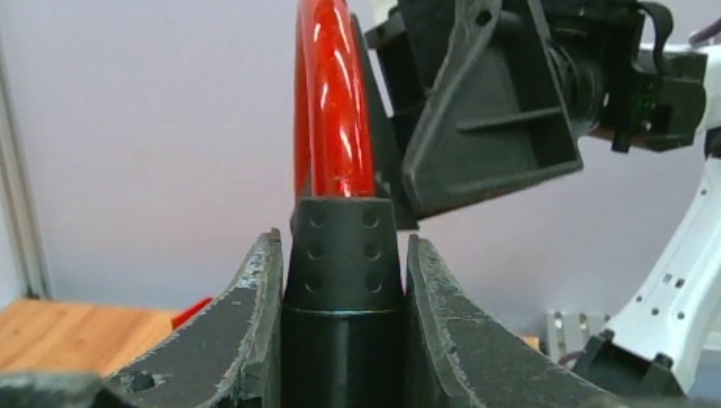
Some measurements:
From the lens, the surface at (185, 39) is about eight hundred twenty-two millimetres away.
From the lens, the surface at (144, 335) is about eight hundred forty-four millimetres away.
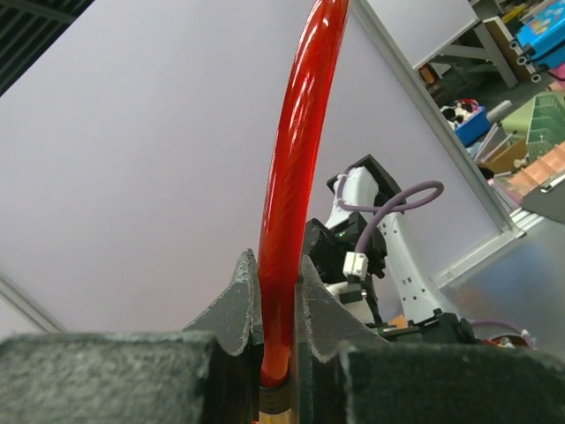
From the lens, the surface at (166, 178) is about eight hundred forty-six millimetres away.
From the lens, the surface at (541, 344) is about five hundred ninety-five millimetres away.
